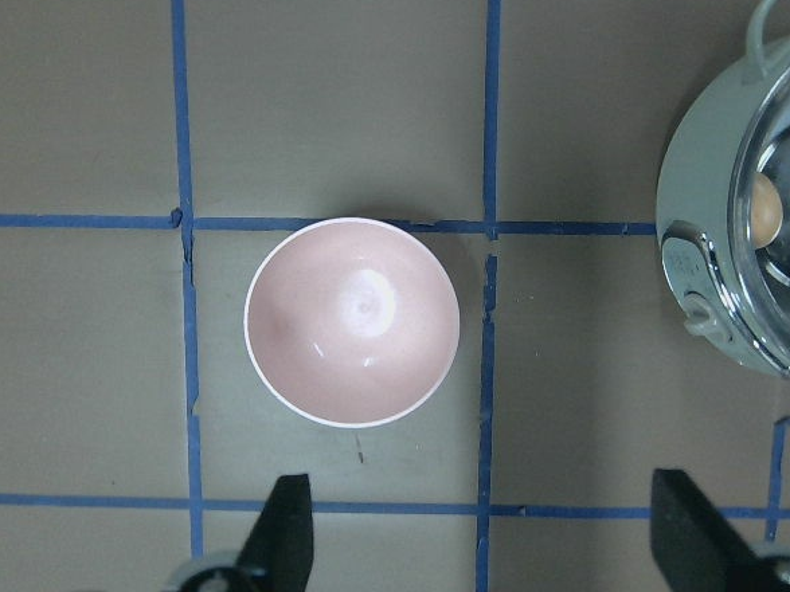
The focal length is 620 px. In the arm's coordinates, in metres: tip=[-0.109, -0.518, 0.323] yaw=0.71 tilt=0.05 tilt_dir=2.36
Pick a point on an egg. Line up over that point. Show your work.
Egg: at (767, 210)
Where the gripper would land: (452, 331)
Offset right in the picture ≈ 0.210 m
Offset up in the picture ≈ 0.078 m
Picture right, in the arm's axes = (cos(yaw), sin(yaw)) = (cos(0.71), sin(0.71)) = (0.758, 0.652)
Picture up, in the arm's axes = (-sin(yaw), cos(yaw)) = (-0.652, 0.758)
Move = offset right · picture right + offset up · picture up = 0.210 · (0.758, 0.652) + 0.078 · (-0.652, 0.758) = (0.108, 0.196) m
Goal = tip + move = (-0.109, -0.518) + (0.108, 0.196) = (-0.001, -0.322) m
Length of the move = √(0.108² + 0.196²) = 0.224 m
Lined up before the move (within 0.02 m)? 0.224 ≥ 0.02, so no
